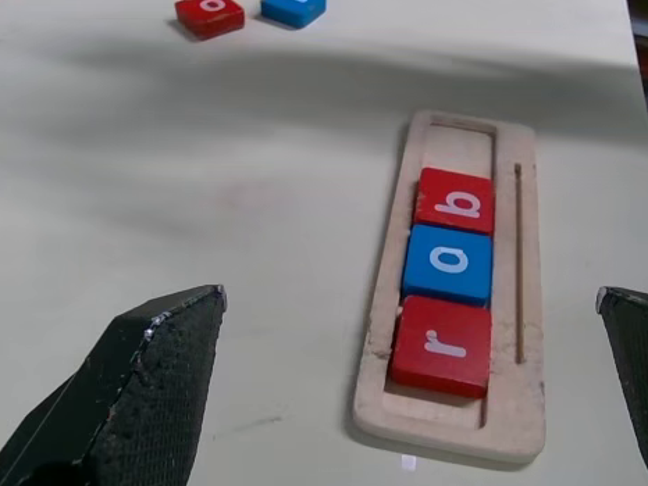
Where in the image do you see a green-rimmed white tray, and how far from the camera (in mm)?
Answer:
Can't see any green-rimmed white tray
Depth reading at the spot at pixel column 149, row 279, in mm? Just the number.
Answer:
212
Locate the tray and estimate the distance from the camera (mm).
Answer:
column 459, row 147, 265 mm
